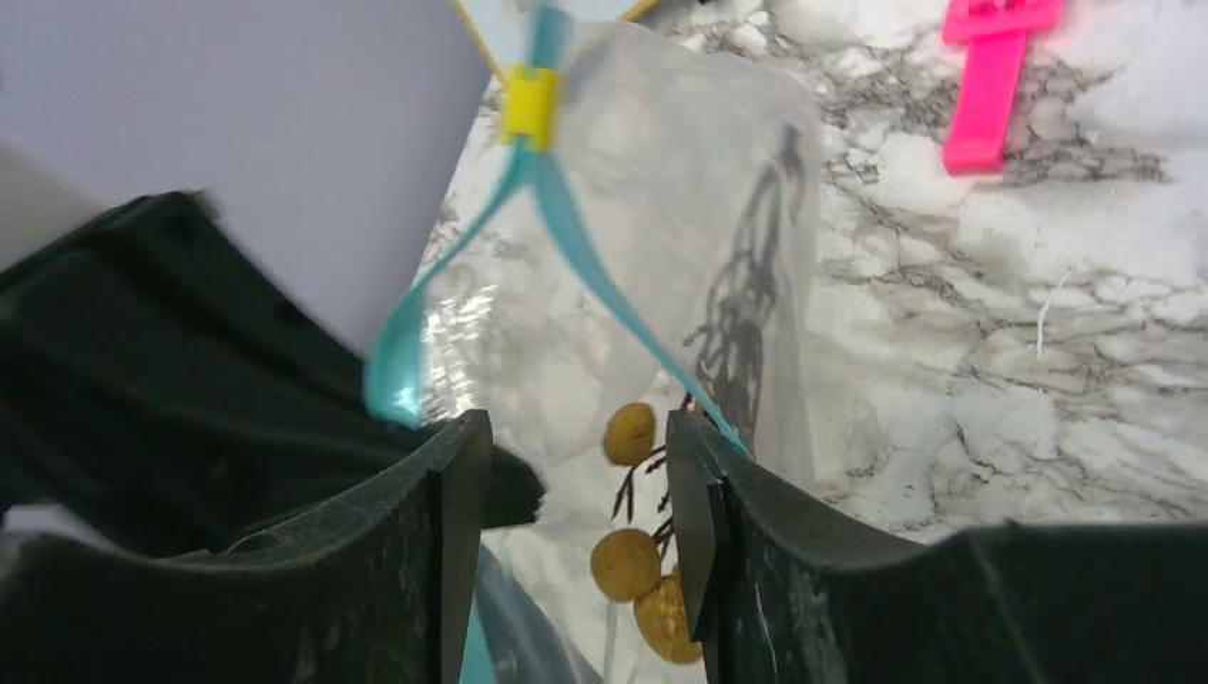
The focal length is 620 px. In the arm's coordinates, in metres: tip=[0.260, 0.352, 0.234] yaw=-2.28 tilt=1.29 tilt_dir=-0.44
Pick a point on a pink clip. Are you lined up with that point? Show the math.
Pink clip: at (992, 81)
Going straight down, the gripper lands at: (888, 479)
Gap right in the image ≈ 0.081 m
Gap up in the image ≈ 0.184 m
Image right, in the arm's axes = (cos(yaw), sin(yaw)) = (cos(-2.28), sin(-2.28)) = (-0.651, -0.759)
Image up, in the arm's axes = (-sin(yaw), cos(yaw)) = (0.759, -0.651)
Move = gap right × image right + gap up × image up = 0.081 × (-0.651, -0.759) + 0.184 × (0.759, -0.651) = (0.087, -0.181) m
Goal = tip + move = (0.260, 0.352) + (0.087, -0.181) = (0.347, 0.171) m
Distance to move = √(0.087² + (-0.181)²) = 0.201 m
Lined up (within 0.02 m)? 0.201 ≥ 0.02, so no
